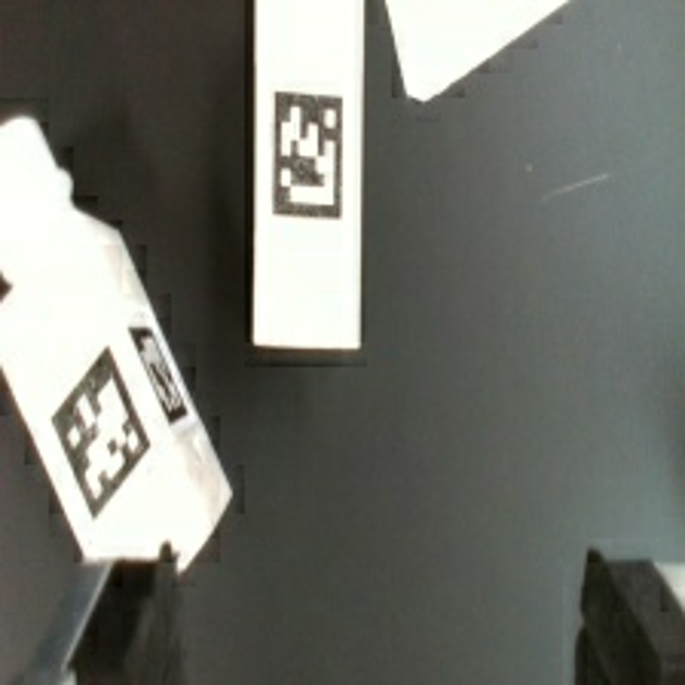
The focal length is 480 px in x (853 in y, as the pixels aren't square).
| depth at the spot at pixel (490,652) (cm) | 17.0 |
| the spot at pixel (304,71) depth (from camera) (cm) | 12.8 |
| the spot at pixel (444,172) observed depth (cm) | 16.9 |
